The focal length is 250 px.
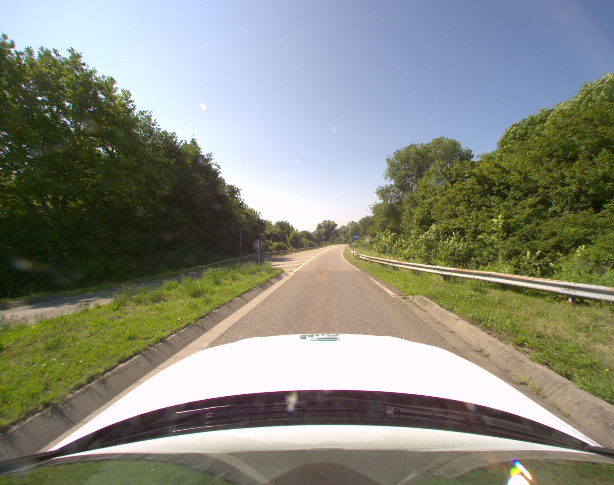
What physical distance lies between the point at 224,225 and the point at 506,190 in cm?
2507

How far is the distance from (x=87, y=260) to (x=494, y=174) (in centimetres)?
2531

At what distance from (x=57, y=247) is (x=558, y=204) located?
2535cm

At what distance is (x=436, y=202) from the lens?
17.1 m

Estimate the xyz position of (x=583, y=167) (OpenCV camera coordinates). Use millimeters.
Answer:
(11759, -3143, 9931)

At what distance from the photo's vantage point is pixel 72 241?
1546 centimetres

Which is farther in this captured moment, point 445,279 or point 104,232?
point 104,232

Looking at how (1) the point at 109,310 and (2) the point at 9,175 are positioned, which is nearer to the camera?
(1) the point at 109,310

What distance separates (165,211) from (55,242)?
718 centimetres

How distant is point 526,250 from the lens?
9.98 m

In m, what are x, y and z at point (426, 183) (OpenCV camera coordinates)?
(10.74, -5.21, 21.62)

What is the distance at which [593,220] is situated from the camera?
8875 mm

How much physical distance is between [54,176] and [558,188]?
24.9 metres

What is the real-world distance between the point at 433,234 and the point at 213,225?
76.2 ft

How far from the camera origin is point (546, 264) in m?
9.59

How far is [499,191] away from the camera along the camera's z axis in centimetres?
1399

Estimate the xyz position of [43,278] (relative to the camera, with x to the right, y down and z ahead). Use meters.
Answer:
(-12.64, 1.69, 12.35)

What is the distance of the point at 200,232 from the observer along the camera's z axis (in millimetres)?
29320

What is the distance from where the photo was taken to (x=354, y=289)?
8.00m

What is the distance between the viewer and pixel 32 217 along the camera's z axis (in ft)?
42.5

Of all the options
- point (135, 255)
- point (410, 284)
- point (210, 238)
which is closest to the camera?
point (410, 284)

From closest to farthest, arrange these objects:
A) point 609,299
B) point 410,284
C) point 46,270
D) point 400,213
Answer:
point 609,299, point 410,284, point 46,270, point 400,213

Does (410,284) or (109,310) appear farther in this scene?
(410,284)
